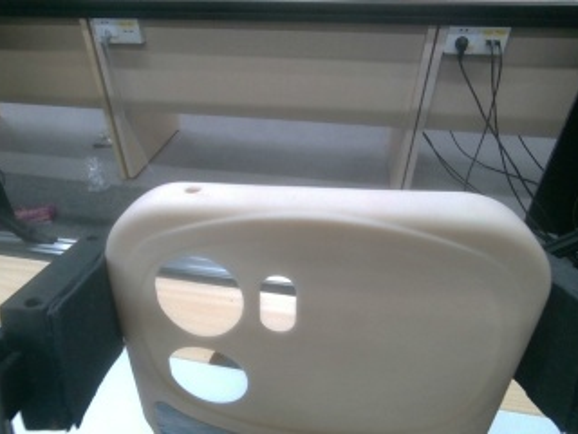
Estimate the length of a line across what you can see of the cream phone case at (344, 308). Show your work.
Real size: about 8.2 cm
Edges: (118, 308), (542, 308)
Size in the image = 542 - 118 = 424 px
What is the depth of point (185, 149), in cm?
202.8
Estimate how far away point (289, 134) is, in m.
2.16
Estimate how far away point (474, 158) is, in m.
1.57
